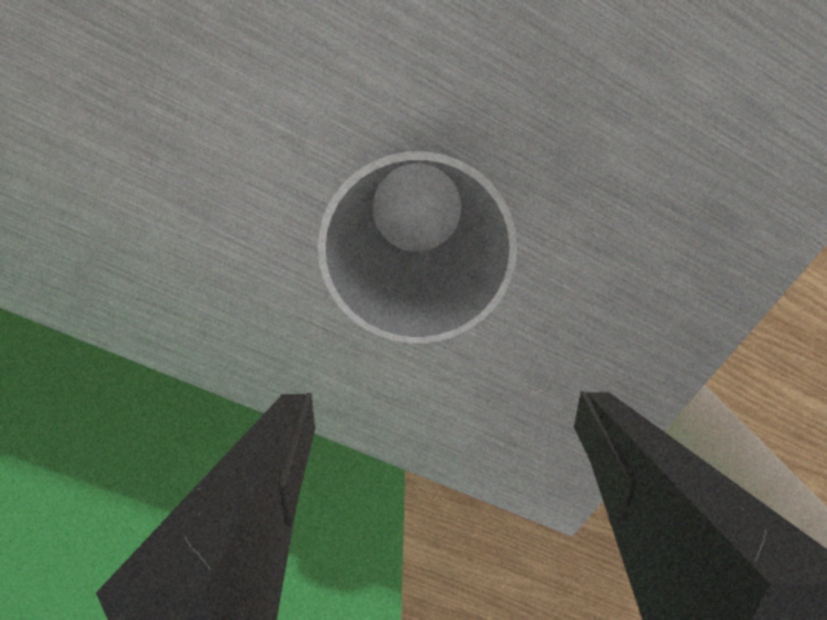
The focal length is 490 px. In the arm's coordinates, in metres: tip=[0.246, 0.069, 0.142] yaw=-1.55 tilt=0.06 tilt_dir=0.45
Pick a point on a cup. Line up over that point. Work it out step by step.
Cup: at (418, 247)
Spot straight below the gripper: (428, 225)
Gap right in the picture ≈ -0.005 m
Gap up in the picture ≈ -0.013 m
Picture right, in the arm's axes = (cos(yaw), sin(yaw)) = (cos(-1.55), sin(-1.55)) = (0.021, -1.000)
Picture up, in the arm's axes = (-sin(yaw), cos(yaw)) = (1.000, 0.021)
Move = gap right * picture right + gap up * picture up = -0.005 * (0.021, -1.000) + (-0.013) * (1.000, 0.021) = (-0.013, 0.005) m
Goal = tip + move = (0.246, 0.069) + (-0.013, 0.005) = (0.233, 0.074) m
Distance to move = sqrt((-0.013)^2 + 0.005^2) = 0.014 m
Already lined up (within 0.02 m)? 0.014 < 0.02, so yes
